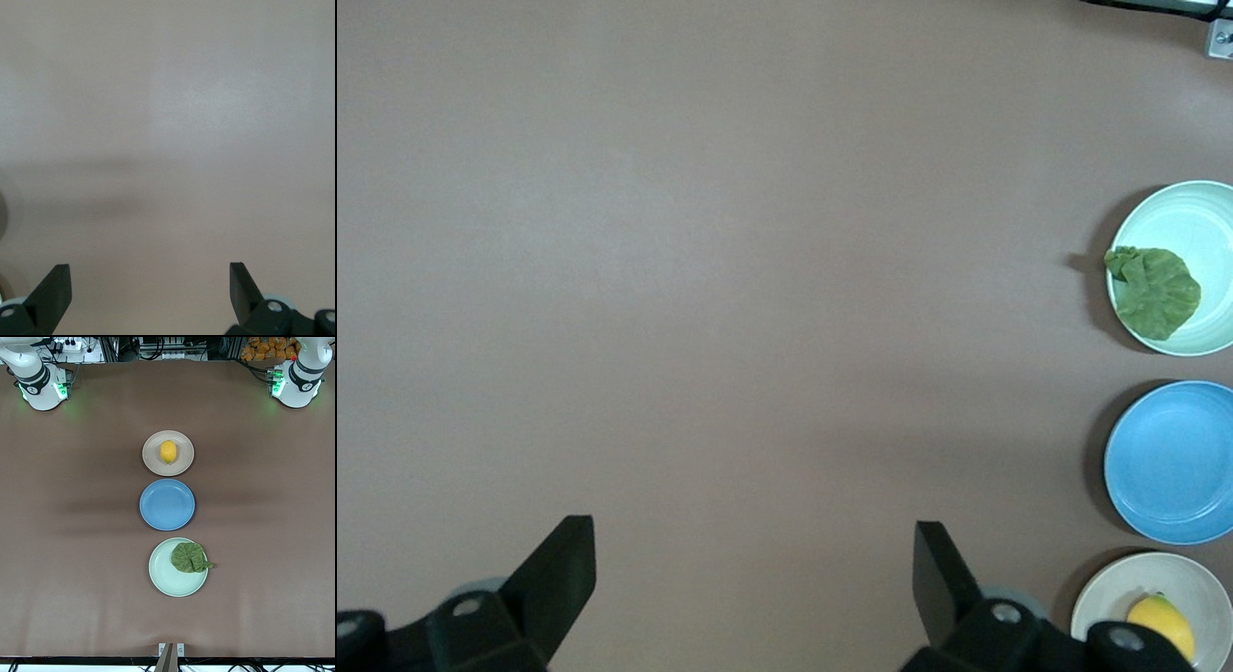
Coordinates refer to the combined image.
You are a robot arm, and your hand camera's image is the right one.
range to the lettuce located at (1155,291) ... 619 millimeters
range to the surface at (803,420) ... 639 millimeters
range to the surface at (1003,339) ... 637 millimeters
range to the surface at (769,571) ... 654 millimeters
